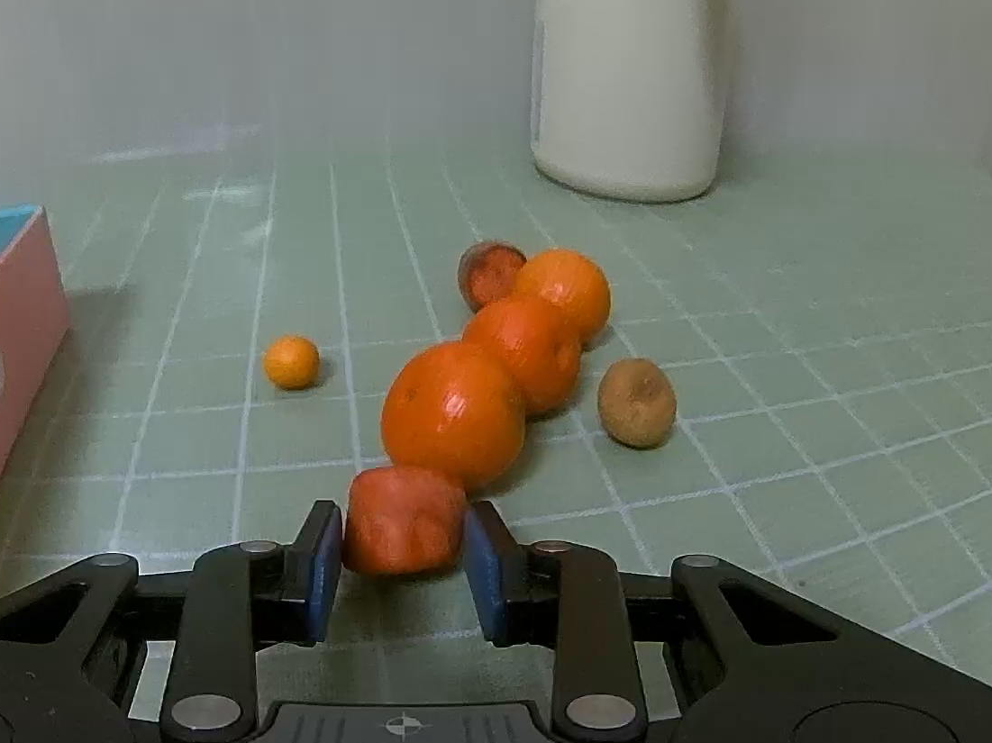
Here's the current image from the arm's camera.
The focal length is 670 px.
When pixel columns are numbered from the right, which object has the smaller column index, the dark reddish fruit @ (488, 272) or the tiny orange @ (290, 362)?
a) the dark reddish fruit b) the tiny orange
a)

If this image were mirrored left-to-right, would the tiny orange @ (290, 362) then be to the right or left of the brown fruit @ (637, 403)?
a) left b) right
b)

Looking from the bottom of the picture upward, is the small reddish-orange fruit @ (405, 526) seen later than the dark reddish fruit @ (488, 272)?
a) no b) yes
a)

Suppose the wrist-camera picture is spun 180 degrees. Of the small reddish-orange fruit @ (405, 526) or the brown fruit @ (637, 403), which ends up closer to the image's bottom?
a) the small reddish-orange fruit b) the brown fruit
b)

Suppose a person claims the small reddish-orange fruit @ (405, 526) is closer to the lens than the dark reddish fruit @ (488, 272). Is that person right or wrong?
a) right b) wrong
a)

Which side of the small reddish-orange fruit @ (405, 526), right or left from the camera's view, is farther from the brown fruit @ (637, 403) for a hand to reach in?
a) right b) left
b)

